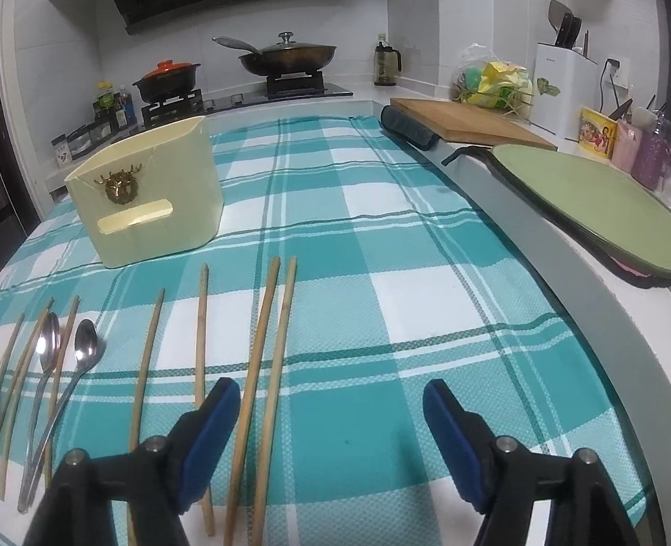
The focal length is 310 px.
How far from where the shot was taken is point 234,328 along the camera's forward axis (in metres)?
0.22

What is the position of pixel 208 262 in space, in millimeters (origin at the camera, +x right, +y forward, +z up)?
(-127, 289, 13)

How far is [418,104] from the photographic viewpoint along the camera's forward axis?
537 millimetres

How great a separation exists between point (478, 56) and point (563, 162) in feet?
1.84

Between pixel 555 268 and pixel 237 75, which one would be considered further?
pixel 237 75

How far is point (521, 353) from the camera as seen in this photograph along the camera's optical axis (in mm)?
190

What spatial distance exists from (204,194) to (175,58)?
1168 mm

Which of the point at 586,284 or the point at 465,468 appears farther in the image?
the point at 586,284

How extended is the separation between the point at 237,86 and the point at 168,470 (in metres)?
1.38

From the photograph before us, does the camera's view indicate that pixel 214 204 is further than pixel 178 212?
Yes

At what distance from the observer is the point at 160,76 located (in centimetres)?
71.3

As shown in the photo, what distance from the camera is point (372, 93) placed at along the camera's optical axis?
81.5 centimetres

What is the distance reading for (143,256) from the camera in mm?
296

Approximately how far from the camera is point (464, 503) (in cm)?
11.8

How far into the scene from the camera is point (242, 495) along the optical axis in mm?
128

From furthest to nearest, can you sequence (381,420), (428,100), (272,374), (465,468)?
1. (428,100)
2. (272,374)
3. (381,420)
4. (465,468)

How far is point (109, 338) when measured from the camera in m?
0.21

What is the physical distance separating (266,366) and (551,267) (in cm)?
24.5

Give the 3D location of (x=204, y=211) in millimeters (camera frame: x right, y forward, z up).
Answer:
(-138, 300, 67)

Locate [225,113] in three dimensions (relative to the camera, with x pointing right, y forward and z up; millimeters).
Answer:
(-287, 699, 430)

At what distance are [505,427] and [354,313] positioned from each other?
0.446 feet

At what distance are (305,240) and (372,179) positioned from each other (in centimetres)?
16.5

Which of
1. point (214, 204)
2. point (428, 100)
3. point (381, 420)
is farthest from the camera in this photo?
point (428, 100)
